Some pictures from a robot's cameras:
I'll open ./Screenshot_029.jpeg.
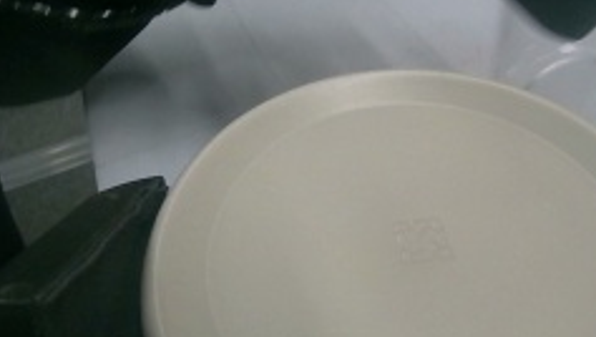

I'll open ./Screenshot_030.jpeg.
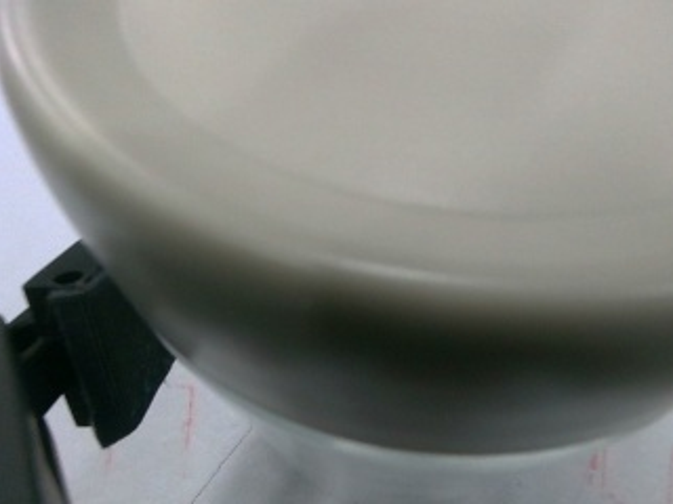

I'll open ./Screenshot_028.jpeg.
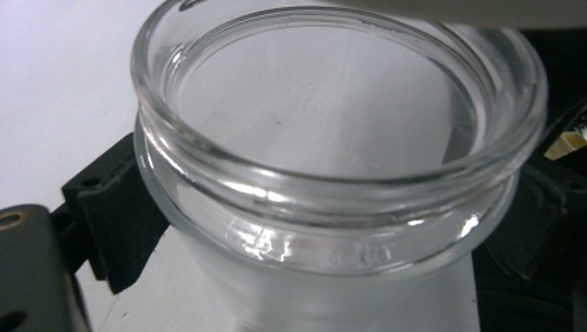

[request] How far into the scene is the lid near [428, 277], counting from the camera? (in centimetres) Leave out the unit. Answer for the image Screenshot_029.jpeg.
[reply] 7.3
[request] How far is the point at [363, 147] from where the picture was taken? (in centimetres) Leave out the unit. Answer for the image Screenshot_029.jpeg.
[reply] 8.8
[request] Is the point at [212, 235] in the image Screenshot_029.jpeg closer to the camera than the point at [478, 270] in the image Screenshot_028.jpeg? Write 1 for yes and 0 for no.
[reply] 1
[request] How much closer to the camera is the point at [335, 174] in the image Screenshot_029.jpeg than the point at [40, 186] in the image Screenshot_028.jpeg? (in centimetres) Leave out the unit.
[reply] 11.6
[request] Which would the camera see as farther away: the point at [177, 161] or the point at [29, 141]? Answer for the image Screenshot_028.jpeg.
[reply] point at [29, 141]
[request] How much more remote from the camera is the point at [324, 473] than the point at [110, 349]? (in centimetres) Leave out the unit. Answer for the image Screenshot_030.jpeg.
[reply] 4.7
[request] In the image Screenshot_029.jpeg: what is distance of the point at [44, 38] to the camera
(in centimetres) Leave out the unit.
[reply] 26.3
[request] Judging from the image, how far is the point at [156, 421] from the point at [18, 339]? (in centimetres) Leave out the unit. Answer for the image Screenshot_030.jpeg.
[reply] 8.5
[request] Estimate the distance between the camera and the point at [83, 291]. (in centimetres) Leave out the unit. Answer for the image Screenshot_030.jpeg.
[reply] 7.0
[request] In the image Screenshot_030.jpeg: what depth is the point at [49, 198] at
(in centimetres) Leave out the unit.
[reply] 19.5
